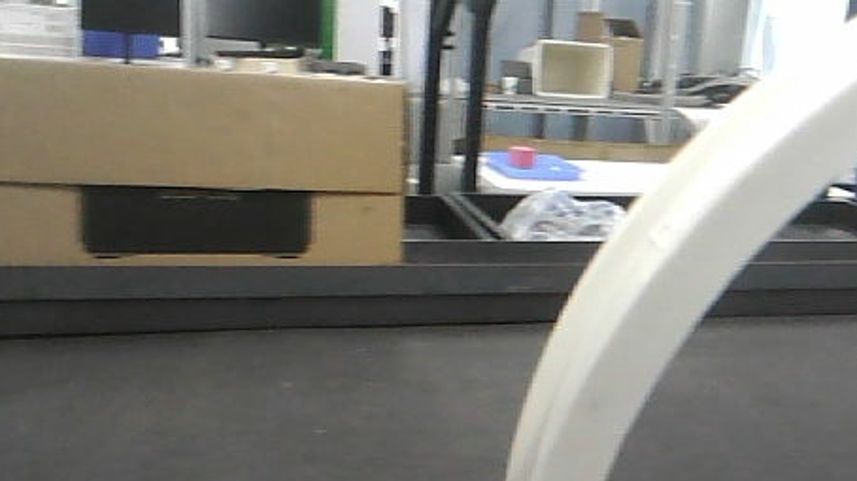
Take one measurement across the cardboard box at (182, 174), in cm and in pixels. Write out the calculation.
Real size ≈ 20.8 cm
Edge pixels: (182, 68), (182, 263)
Apparent size = 263 − 68 = 195 px
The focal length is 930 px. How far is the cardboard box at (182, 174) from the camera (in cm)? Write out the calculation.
Distance = focal length × real size / apparent size = 930 × 20.8 / 195 = 99.2 cm
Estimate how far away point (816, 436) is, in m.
0.904
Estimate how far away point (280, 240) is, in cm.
106.3
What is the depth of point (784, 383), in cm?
102.6
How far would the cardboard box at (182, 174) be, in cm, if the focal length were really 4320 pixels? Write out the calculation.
Distance = focal length × real size / apparent size = 4320 × 20.8 / 195 = 460.8 cm
